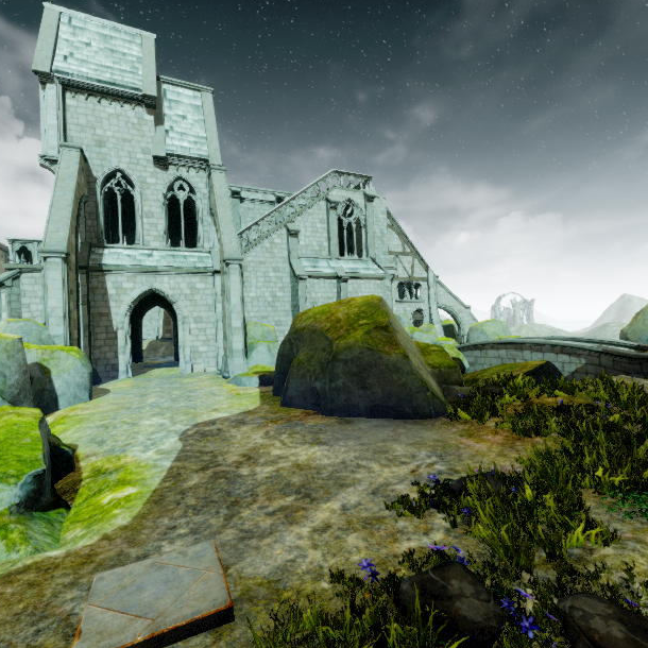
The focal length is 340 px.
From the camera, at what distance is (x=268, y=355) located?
56.7ft

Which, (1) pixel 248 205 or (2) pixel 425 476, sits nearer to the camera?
(2) pixel 425 476

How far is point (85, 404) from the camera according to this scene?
11.7 meters

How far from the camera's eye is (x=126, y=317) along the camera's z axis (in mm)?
18112

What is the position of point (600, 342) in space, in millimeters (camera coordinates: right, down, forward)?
(15897, 1051, 19478)

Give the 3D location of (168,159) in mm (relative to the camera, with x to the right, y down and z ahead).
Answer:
(-9011, -9529, 19581)

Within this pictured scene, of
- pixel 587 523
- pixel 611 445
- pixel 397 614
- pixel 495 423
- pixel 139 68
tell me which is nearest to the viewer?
pixel 397 614

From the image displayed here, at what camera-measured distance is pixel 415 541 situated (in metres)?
3.49

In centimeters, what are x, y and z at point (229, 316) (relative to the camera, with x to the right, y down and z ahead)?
(-450, -40, 1631)

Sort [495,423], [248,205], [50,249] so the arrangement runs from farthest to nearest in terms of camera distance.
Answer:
[248,205] → [50,249] → [495,423]

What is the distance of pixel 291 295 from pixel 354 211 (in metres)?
8.44

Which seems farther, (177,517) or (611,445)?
(611,445)

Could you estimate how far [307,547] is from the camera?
3.51m

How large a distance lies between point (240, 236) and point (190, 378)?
9915 mm

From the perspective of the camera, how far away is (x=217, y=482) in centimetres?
528

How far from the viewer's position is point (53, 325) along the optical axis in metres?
13.3

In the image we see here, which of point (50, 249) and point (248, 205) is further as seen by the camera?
point (248, 205)

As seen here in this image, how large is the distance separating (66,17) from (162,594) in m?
28.9

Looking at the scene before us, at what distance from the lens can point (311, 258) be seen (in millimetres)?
23790

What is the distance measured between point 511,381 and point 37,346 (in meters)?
15.2

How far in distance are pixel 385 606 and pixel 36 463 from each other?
4.86 metres

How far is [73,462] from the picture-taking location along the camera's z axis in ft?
21.3

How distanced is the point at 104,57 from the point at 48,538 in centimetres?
2468
